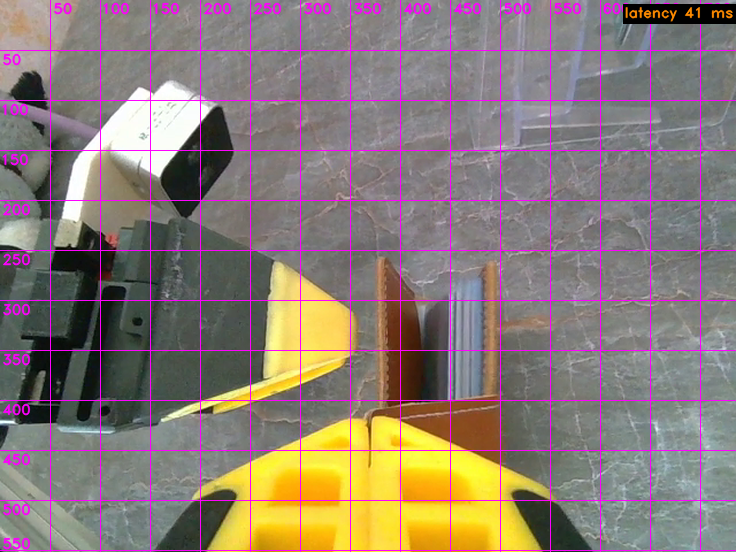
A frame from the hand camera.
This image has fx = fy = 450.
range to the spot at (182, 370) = 12.5 cm
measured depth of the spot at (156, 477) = 27.5 cm
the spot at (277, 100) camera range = 31.1 cm
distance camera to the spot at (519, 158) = 21.7 cm
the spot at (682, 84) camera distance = 19.1 cm
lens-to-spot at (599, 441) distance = 17.3 cm
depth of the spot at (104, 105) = 42.7 cm
